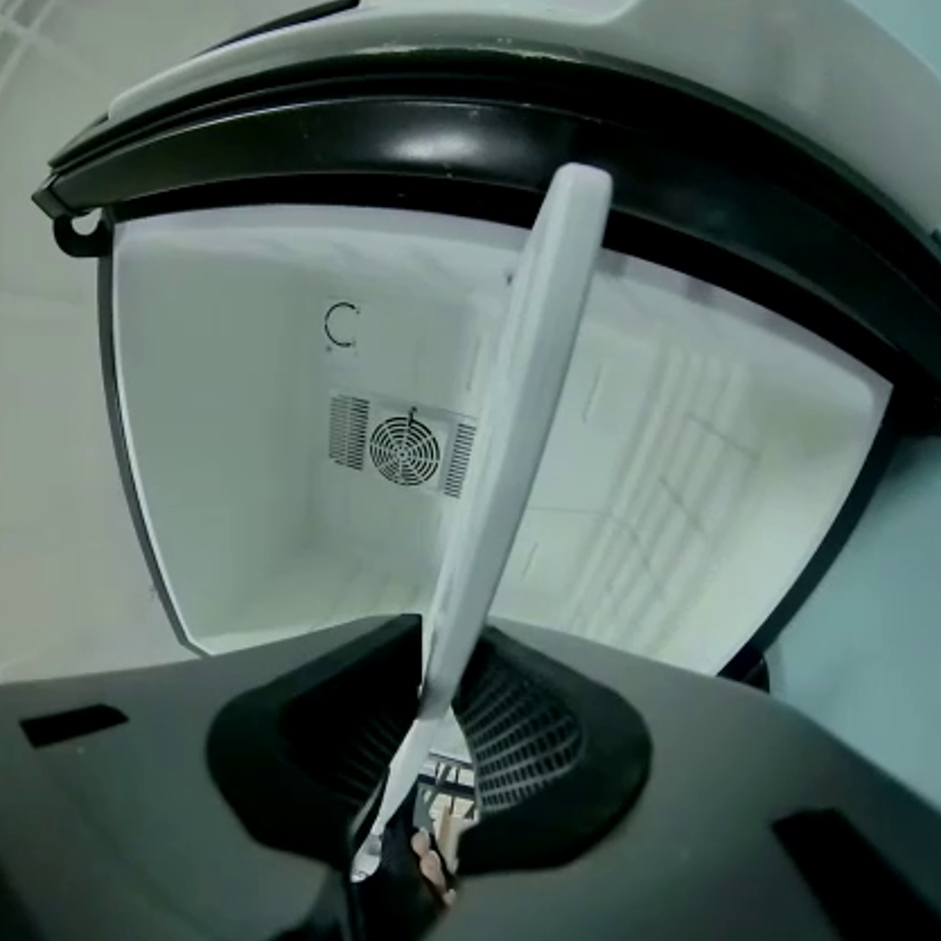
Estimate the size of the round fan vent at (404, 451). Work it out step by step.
Actual size ≈ 7.9 cm
Opposite edges: (382, 422), (427, 479)
Apparent size = sqrt((427 - 382)^2 + (479 - 422)^2) = 73 px
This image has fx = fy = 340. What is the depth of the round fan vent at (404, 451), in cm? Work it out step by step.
Distance from the camera = focal length * actual size / apparent size = 340 * 7.9 / 73 = 36.8 cm
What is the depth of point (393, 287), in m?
0.310
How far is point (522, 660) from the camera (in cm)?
7.5
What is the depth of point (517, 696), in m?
0.072
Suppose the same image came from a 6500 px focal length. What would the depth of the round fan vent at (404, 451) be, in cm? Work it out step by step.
Distance from the camera = focal length * actual size / apparent size = 6500 * 7.9 / 73 = 703.4 cm
